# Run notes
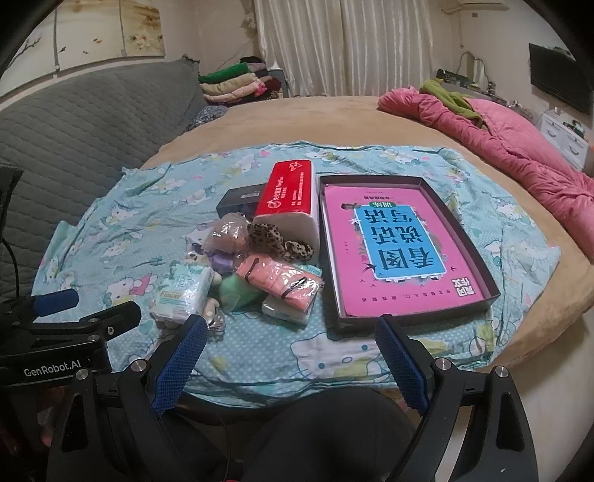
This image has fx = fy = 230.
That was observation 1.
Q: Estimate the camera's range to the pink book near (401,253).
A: 310 mm, roughly.
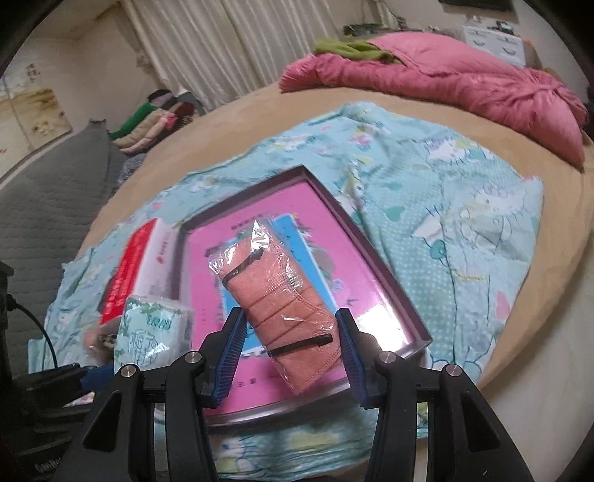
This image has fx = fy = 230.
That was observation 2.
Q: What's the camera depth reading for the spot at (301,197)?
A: The depth is 329 mm.
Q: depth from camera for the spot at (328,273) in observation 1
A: About 308 mm.
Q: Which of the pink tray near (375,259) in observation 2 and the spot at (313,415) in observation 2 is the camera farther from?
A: The pink tray near (375,259) in observation 2.
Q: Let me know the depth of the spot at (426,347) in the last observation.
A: Roughly 153 mm from the viewpoint.
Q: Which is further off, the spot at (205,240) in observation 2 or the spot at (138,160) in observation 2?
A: The spot at (138,160) in observation 2 is deeper.
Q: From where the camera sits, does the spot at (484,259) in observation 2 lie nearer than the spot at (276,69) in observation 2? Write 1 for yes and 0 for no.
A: 1
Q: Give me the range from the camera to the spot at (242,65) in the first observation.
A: It's about 1430 mm away.
